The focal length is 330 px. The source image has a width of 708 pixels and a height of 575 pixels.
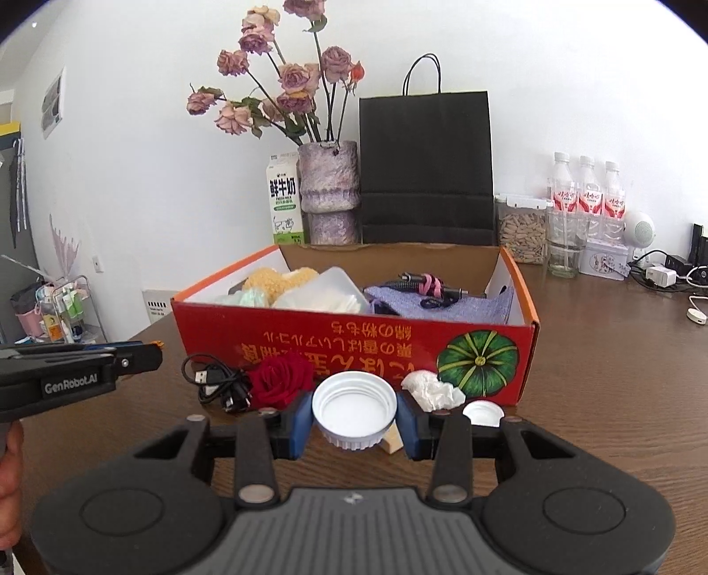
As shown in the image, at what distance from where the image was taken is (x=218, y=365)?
0.27 m

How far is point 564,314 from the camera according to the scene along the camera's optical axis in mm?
367

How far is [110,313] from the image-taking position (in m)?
1.34

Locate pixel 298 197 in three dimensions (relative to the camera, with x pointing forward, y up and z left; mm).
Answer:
(689, 272, 126)

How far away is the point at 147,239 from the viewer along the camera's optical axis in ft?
3.38

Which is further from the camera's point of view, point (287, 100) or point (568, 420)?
point (287, 100)

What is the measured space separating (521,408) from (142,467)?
0.821 ft

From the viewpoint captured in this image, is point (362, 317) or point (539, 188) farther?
point (539, 188)

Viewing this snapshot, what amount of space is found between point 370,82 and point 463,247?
0.49 meters

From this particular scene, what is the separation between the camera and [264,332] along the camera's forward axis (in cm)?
26.8

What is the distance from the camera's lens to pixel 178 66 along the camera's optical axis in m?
0.70

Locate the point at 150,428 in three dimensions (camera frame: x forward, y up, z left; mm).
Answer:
(232, -93, 175)

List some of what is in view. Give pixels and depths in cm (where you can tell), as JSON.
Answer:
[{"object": "box", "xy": [354, 350], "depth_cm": 24.8}, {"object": "crumpled tissue", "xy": [432, 389], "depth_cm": 22.5}, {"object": "large white jar lid", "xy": [354, 409], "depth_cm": 14.2}, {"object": "black USB cable", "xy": [219, 387]}, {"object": "small white cap", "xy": [482, 414], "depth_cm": 21.6}]

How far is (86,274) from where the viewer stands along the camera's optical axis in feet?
4.25

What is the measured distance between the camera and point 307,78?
46.1cm

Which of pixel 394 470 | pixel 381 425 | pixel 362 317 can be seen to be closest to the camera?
pixel 381 425

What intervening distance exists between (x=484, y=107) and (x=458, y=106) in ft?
0.16

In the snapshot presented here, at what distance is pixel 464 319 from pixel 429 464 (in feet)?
0.51
